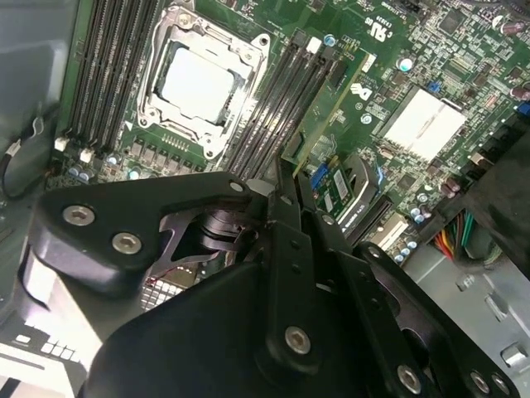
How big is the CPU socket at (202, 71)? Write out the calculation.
True size ≈ 8.3 cm
Opposite edges: (182, 136), (217, 27)
Size in pixels = √((217 - 182)² + (136 - 27)²) = 114 px
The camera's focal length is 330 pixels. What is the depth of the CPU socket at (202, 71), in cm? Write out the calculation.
Depth = focal length × true size / size in pixels = 330 × 8.3 / 114 = 24.0 cm
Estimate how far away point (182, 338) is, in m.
0.060
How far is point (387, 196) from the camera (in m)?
0.279
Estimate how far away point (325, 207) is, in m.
0.230
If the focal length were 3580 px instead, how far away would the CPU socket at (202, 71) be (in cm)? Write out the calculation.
Depth = focal length × true size / size in pixels = 3580 × 8.3 / 114 = 260.6 cm
